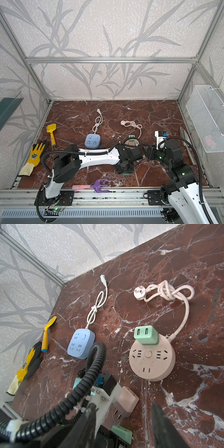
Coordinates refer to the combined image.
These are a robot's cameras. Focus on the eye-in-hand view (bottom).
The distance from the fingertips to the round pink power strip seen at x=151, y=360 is 0.190 meters.
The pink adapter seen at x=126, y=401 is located 0.194 meters from the end effector's fingertips.
